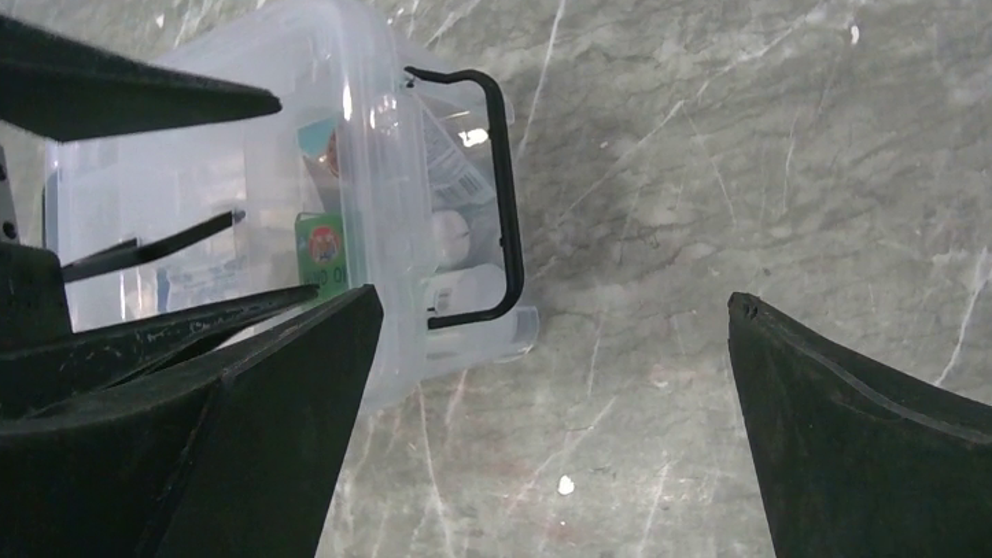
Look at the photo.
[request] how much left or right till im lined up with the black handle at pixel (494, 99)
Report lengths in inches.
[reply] left 1.1
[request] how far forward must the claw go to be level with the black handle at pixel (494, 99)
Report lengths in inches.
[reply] 5.0
